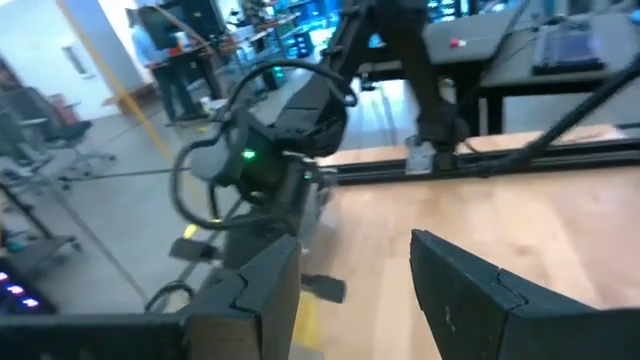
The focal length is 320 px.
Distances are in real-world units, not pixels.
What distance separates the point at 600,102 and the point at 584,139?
0.532 feet

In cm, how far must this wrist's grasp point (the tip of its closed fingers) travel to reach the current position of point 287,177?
23.7

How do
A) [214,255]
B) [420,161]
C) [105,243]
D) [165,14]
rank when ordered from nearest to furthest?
[214,255]
[420,161]
[105,243]
[165,14]

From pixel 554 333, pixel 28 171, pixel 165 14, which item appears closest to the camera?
pixel 554 333

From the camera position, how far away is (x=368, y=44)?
41.4 cm

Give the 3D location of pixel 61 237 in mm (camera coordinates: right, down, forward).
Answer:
(-2031, 419, 2491)

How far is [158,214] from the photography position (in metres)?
2.738

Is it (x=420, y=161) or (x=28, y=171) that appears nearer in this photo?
(x=420, y=161)

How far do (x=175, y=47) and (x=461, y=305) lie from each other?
510.9 centimetres

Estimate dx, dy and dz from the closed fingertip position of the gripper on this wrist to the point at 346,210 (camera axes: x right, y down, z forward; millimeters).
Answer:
(42, 39, 598)

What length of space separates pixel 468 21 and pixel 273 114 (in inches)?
124.26

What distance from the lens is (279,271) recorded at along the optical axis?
0.076m

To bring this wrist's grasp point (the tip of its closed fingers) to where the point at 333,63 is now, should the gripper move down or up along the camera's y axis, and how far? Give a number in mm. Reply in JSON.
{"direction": "up", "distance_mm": 164}

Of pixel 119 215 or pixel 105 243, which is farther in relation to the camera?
pixel 119 215

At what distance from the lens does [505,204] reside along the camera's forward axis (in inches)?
23.60

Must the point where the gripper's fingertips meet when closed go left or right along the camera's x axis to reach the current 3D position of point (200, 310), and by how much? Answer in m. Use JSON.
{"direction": "left", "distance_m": 0.032}

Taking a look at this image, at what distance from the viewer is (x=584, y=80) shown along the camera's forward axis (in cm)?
82.2

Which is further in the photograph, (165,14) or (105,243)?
(165,14)

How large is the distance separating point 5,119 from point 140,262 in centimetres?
273.0

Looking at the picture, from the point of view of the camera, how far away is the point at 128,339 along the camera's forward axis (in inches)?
1.40

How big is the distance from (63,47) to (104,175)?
226.9cm

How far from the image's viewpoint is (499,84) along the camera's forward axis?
3.057ft

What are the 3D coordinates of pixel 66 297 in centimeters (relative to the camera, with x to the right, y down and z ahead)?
(-165.6, 73.6, 206.9)

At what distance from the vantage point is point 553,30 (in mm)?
1090

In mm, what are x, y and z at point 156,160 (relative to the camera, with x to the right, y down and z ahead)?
(-2017, -281, 3912)

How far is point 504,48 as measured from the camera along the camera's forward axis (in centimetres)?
114.0

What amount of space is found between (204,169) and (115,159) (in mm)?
4844
